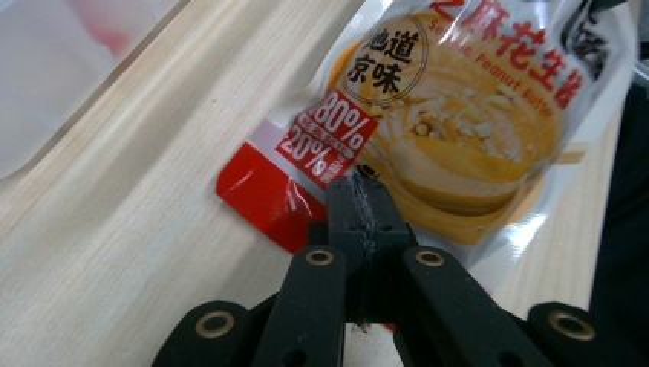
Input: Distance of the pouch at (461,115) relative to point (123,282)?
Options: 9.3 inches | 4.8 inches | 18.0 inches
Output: 4.8 inches
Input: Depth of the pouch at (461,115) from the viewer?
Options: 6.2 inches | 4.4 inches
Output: 4.4 inches
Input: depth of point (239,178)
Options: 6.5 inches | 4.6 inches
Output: 4.6 inches
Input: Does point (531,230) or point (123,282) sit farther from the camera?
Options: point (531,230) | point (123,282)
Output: point (531,230)
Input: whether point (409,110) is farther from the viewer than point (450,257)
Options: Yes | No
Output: Yes
